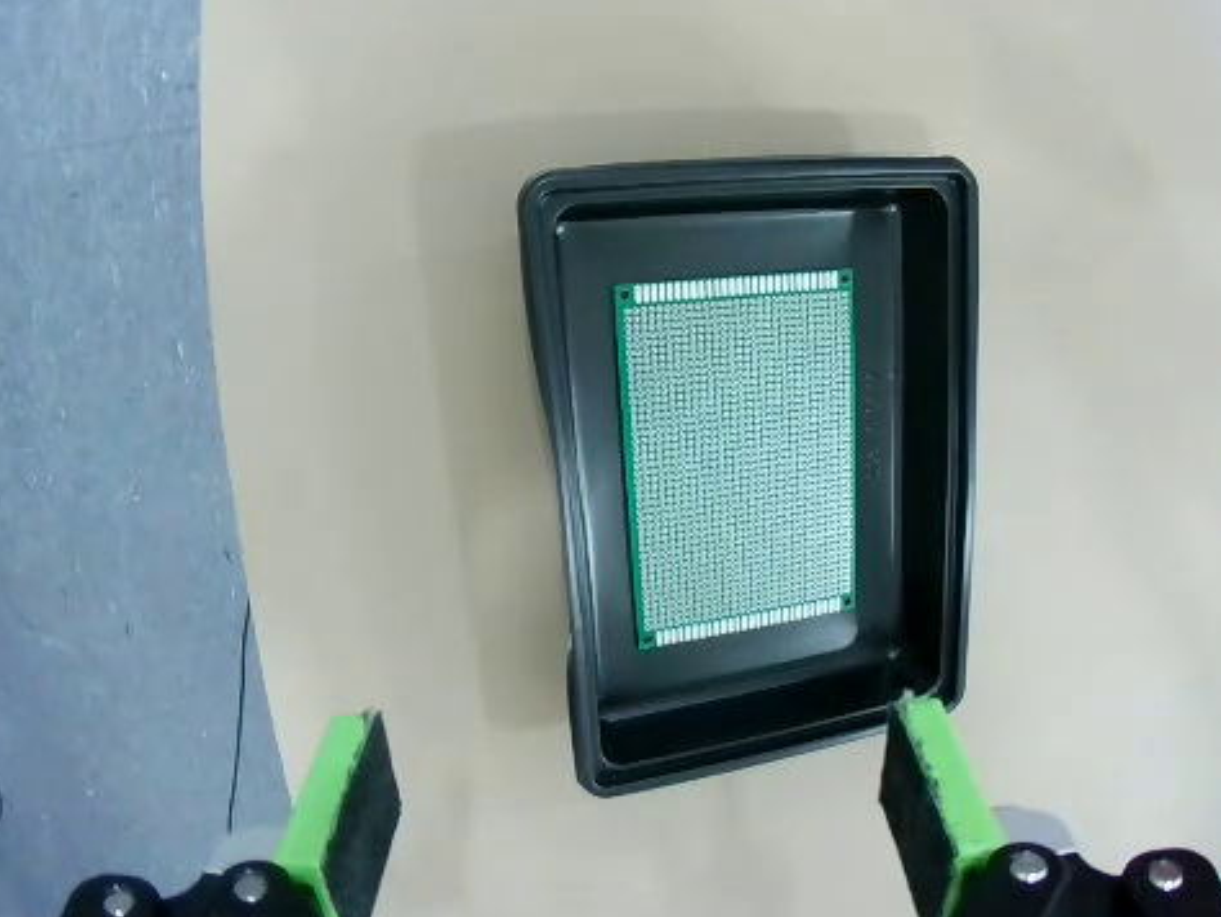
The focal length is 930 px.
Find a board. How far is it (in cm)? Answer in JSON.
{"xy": [740, 459], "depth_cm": 29.6}
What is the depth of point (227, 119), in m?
0.235
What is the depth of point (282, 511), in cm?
26.3
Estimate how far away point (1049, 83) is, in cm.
30.2
